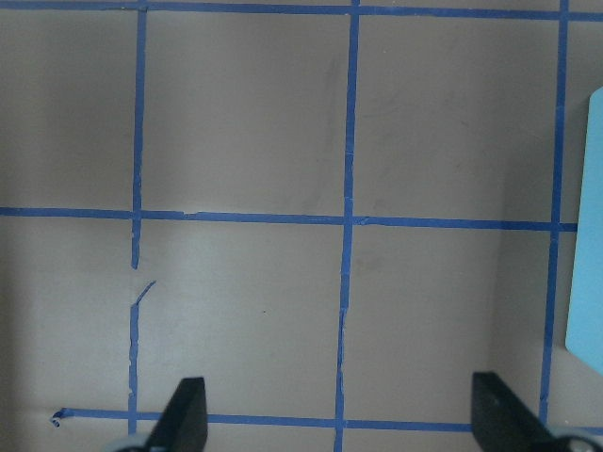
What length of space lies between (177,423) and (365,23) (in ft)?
1.590

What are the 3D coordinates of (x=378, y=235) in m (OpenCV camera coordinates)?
(0.083, 0.015, 0.507)

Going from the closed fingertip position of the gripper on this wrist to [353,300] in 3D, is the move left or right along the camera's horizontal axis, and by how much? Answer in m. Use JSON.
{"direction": "right", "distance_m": 0.044}

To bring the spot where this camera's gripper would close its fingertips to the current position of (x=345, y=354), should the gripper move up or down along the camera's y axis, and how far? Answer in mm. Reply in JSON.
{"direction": "down", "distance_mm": 95}

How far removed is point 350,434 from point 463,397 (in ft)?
0.462

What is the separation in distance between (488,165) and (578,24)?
0.619 feet

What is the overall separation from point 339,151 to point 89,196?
298 millimetres

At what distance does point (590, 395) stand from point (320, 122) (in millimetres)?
452

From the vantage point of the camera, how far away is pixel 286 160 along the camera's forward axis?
1.657 feet

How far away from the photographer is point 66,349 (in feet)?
1.703

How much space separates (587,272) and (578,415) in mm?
177

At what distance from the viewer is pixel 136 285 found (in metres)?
0.514

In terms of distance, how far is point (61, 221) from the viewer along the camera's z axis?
1.681ft

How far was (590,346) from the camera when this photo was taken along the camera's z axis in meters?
0.461

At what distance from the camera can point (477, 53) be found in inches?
19.52

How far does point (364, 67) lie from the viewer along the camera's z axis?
499 mm

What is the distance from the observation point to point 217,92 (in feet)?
1.650

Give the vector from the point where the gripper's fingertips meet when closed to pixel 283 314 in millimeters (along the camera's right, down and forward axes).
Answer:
(-39, 48, 353)

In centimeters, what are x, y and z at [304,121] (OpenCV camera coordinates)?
(-0.3, -11.7, 50.3)

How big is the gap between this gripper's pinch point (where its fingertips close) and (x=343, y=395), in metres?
0.386

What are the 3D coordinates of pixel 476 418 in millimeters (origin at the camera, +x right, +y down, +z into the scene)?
(55, 64, 142)

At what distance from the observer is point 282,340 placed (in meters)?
0.514
